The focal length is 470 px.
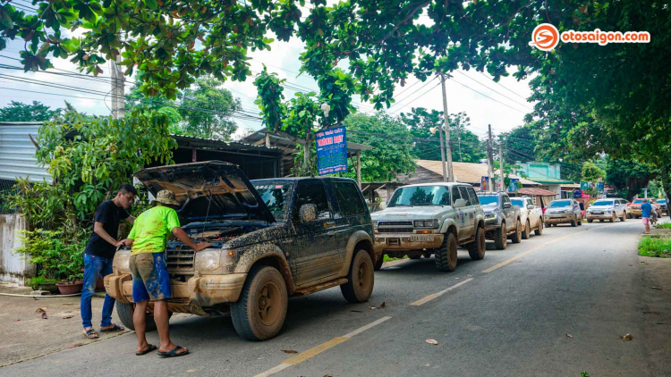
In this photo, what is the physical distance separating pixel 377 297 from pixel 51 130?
6843 millimetres

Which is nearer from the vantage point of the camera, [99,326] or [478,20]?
[99,326]

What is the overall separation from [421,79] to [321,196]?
5.61 metres

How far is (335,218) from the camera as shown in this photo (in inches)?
275

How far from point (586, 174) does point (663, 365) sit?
52.9 metres

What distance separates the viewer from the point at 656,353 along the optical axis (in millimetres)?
4816

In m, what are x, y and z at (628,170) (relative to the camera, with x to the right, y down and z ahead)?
(28.58, -1.79, 45.44)

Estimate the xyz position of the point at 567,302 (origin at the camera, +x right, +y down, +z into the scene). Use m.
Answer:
(3.65, 1.79, 7.32)

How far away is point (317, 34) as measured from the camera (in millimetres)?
9094

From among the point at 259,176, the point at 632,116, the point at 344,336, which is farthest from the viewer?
the point at 259,176

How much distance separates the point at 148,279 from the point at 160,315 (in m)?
0.41

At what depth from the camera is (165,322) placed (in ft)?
16.3

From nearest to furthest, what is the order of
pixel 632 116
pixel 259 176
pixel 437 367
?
pixel 437 367, pixel 632 116, pixel 259 176

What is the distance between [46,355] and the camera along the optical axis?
17.3ft

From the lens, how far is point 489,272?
1052cm

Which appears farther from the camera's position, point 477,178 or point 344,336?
point 477,178

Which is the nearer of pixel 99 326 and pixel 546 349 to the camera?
pixel 546 349

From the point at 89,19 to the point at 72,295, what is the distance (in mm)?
5331

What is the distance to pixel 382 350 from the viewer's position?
4.95 m

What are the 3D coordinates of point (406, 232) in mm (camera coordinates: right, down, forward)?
(1546, 963, 10125)

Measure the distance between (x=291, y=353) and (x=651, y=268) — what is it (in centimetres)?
1003

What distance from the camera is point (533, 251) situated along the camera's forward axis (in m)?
14.7

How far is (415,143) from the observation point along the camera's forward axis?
6097 cm
